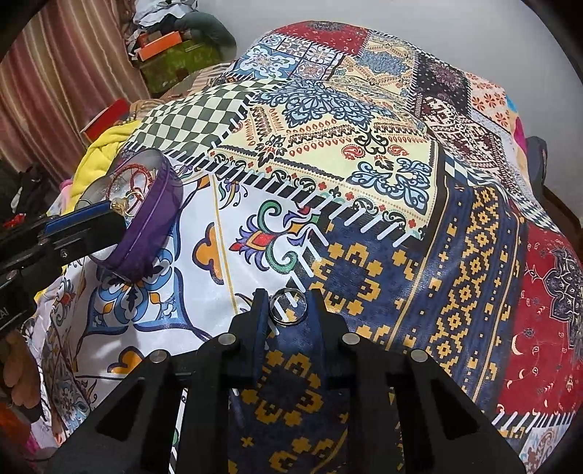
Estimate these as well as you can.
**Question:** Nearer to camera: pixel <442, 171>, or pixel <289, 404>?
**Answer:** Pixel <289, 404> sits closer.

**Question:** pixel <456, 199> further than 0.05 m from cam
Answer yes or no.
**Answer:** Yes.

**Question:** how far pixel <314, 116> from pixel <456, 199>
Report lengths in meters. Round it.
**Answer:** ~0.12 m

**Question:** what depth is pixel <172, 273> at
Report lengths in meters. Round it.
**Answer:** 0.13 m or so.

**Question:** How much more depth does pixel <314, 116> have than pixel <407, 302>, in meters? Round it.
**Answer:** My estimate is 0.05 m.

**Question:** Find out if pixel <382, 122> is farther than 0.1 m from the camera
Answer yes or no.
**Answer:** Yes.

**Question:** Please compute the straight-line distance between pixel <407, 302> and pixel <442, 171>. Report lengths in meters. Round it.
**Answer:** I get 0.10 m.

